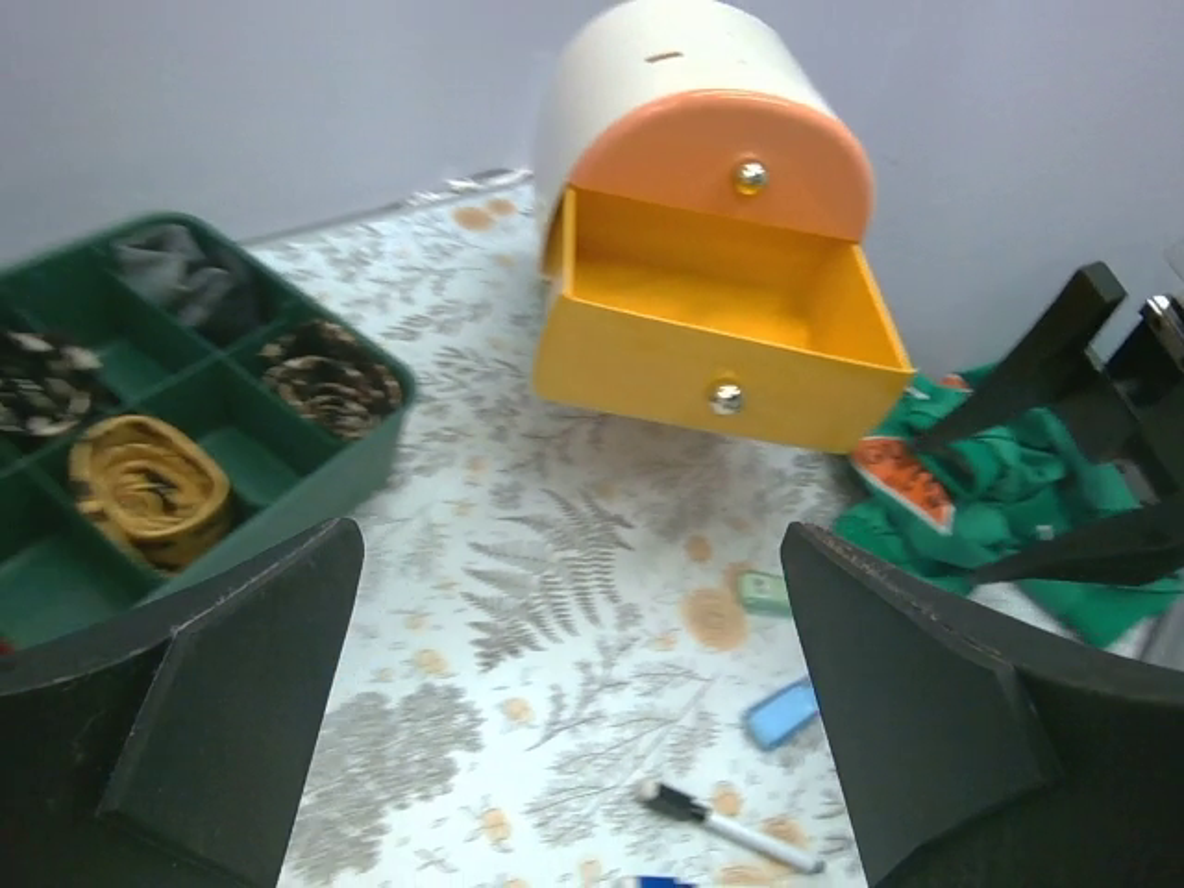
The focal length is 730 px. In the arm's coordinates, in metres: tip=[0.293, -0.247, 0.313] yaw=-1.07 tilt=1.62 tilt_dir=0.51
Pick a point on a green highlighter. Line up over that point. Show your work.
Green highlighter: pixel (763, 592)
Spot straight below the gripper: (413, 870)
Gap right in the picture ≈ 0.210 m
Gap up in the picture ≈ 0.180 m
Picture right, in the arm's axes = (cos(yaw), sin(yaw)) = (cos(-1.07), sin(-1.07)) = (0.480, -0.877)
Picture up, in the arm's axes = (-sin(yaw), cos(yaw)) = (0.877, 0.480)
Move = gap right · picture right + gap up · picture up = 0.210 · (0.480, -0.877) + 0.180 · (0.877, 0.480) = (0.259, -0.098) m
New position = tip + move = (0.293, -0.247) + (0.259, -0.098) = (0.552, -0.345) m
Length of the move = √(0.259² + (-0.098)²) = 0.277 m
Lined up before moving (within 0.02 m)? 0.277 ≥ 0.02, so no
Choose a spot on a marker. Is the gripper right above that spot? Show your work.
Marker: pixel (663, 800)
Spot straight below the gripper: (413, 870)
Gap right in the picture ≈ 0.128 m
Gap up in the picture ≈ 0.040 m
Picture right, in the arm's axes = (cos(yaw), sin(yaw)) = (cos(-1.07), sin(-1.07)) = (0.480, -0.877)
Picture up, in the arm's axes = (-sin(yaw), cos(yaw)) = (0.877, 0.480)
Move = gap right · picture right + gap up · picture up = 0.128 · (0.480, -0.877) + 0.040 · (0.877, 0.480) = (0.097, -0.093) m
New position = tip + move = (0.293, -0.247) + (0.097, -0.093) = (0.390, -0.340) m
Length of the move = √(0.097² + (-0.093)²) = 0.134 m
Lined up (within 0.02 m)? 0.134 ≥ 0.02, so no
